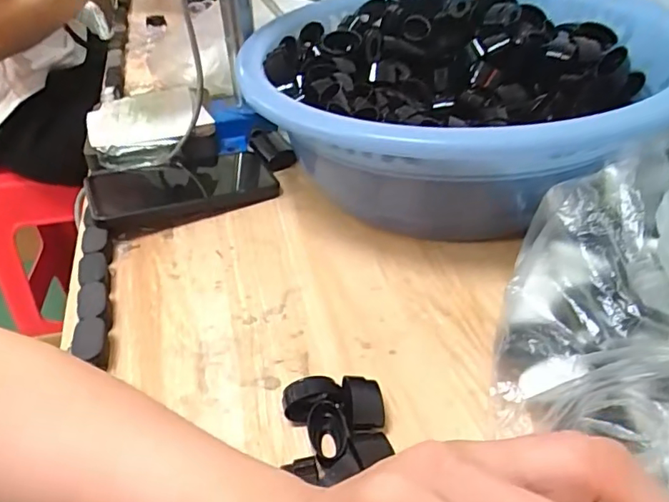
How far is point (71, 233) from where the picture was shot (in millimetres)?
1235

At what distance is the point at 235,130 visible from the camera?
561 mm

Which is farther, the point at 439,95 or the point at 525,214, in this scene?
the point at 439,95

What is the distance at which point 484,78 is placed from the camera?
541 millimetres

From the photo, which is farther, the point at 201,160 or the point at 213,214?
the point at 201,160

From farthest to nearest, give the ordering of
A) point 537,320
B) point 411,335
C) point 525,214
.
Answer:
point 525,214 > point 411,335 > point 537,320

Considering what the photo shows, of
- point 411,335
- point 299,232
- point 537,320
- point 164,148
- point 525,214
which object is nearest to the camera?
point 537,320

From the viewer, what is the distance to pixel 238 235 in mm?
446

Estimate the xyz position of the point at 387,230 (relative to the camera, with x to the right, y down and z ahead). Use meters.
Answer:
(0.041, -0.016, 0.443)

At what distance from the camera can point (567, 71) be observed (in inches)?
19.28

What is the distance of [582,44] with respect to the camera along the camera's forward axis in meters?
0.493

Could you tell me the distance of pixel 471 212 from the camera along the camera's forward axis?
408mm

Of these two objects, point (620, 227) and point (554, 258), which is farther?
point (554, 258)

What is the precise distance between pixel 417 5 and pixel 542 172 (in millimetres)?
327

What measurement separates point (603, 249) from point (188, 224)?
31.1 centimetres

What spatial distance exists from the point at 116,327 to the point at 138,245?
0.093 metres

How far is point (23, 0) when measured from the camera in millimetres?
719

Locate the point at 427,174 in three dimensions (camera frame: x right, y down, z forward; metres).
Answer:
(0.060, -0.050, 0.369)

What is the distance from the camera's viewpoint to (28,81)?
77.9cm

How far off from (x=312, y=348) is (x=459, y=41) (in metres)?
0.374

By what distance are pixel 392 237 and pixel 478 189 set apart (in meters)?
0.083

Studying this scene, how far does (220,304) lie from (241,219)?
0.108 metres

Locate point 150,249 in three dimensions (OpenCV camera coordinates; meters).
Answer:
(-0.150, -0.001, 0.434)
